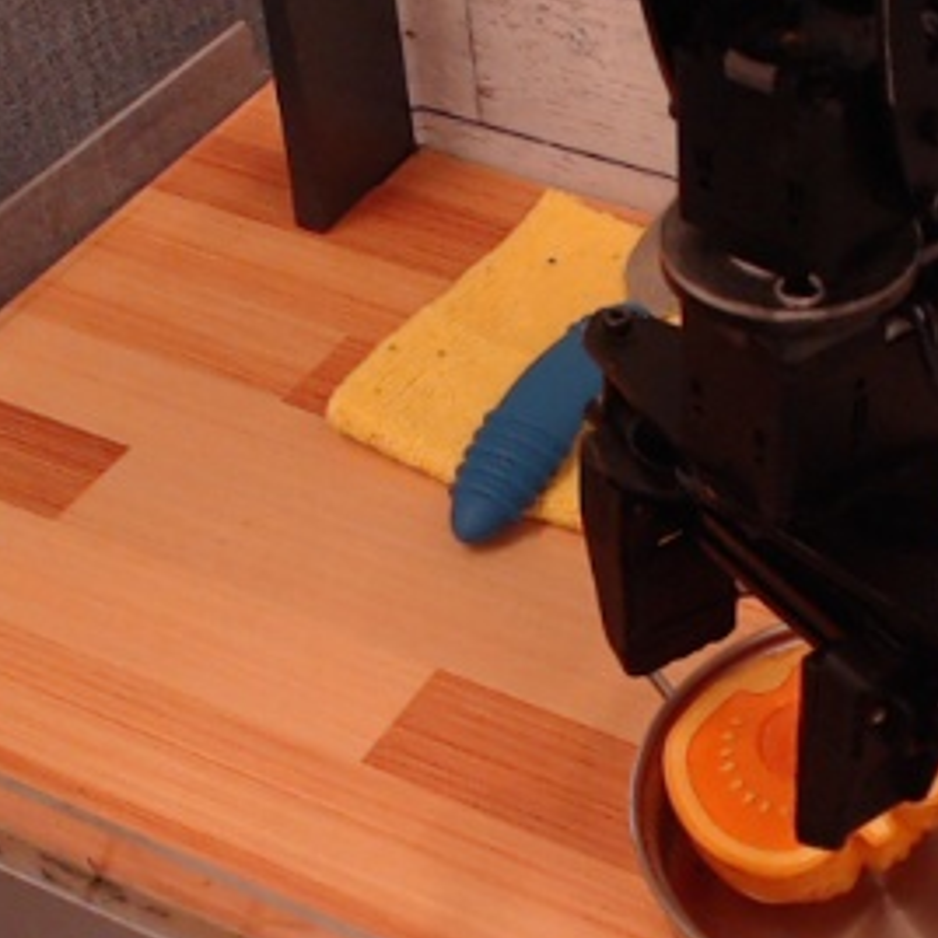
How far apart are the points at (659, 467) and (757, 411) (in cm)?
5.2
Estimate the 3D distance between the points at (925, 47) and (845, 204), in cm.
2.7
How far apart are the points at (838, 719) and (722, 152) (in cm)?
9.4
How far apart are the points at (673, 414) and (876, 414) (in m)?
0.039
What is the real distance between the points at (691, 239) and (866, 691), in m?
0.076
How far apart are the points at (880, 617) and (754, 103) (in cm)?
8.8
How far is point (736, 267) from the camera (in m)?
0.316
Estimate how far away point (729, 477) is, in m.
0.348
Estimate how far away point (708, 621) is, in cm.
41.5
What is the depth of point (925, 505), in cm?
34.7
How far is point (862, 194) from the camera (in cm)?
30.9
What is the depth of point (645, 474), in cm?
37.9
